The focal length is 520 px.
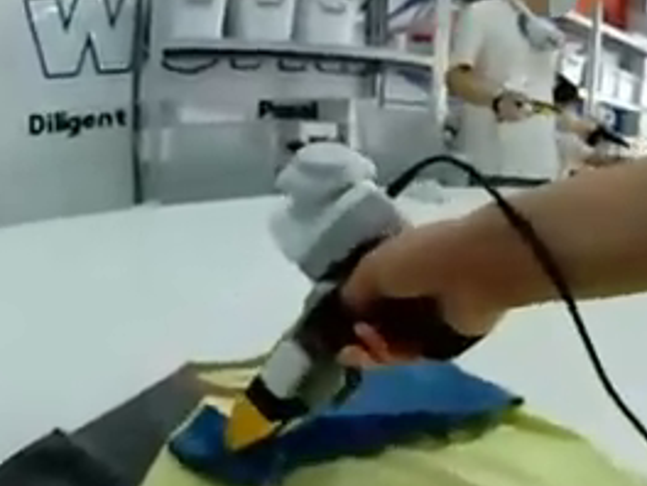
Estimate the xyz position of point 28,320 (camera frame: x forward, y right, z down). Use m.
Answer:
(0.548, -0.356, 0.083)

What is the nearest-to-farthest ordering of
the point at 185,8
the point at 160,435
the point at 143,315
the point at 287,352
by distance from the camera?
the point at 287,352 → the point at 160,435 → the point at 143,315 → the point at 185,8

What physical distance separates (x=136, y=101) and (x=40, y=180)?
65.3 cm

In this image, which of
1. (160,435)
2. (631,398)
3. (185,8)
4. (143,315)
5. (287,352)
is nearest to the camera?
(287,352)

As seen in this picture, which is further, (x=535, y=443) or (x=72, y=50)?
(x=72, y=50)

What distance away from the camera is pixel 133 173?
105.84 inches

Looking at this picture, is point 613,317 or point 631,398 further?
point 613,317

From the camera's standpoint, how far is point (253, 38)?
227.7 centimetres

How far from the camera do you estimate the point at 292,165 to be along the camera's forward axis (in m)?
0.30

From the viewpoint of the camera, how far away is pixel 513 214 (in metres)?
0.24

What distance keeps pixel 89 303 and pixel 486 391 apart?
47.7 centimetres

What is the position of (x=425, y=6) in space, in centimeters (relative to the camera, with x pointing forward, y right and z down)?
(330.7, 67.8, -165.8)

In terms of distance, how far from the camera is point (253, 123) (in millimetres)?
2258

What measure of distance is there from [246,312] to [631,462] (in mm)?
430

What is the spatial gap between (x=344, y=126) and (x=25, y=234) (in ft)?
6.97

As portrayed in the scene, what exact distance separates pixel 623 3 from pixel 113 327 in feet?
18.40

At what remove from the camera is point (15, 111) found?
7.494ft

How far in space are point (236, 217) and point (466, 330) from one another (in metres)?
0.83

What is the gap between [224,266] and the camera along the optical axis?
753 millimetres

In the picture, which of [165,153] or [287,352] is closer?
[287,352]

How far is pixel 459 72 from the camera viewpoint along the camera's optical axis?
1521 mm

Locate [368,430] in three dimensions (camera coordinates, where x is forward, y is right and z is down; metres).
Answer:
(0.369, 0.033, 0.139)

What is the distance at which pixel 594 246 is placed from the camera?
21.5 cm
